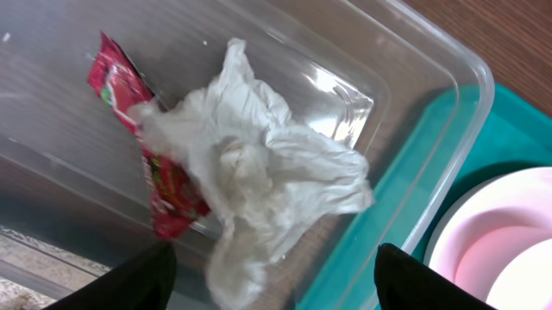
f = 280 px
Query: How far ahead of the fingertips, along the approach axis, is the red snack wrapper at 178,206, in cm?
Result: 6
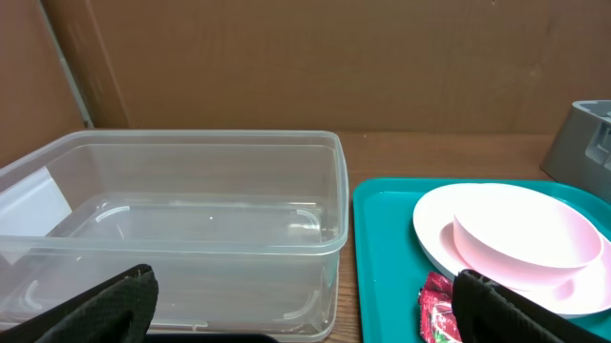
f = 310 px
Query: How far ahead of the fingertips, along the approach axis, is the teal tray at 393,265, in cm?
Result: 17
